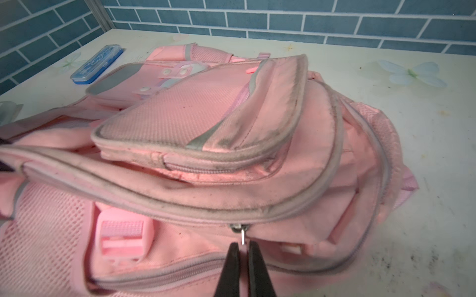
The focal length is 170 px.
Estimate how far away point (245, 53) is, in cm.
42.8
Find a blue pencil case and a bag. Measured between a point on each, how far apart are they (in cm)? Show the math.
Blue pencil case: at (88, 72), depth ≈ 41.8 cm
Bag: at (207, 143), depth ≈ 10.2 cm
Difference in the image plane ≈ 40.9 cm
Depth difference = 41.8 - 10.2 = 31.6 cm
Straight-line distance = √(difference in the image plane² + depth difference²) = √(40.9² + 31.6²) = 51.7 cm
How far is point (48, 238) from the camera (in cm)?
11.3
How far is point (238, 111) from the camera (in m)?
0.133
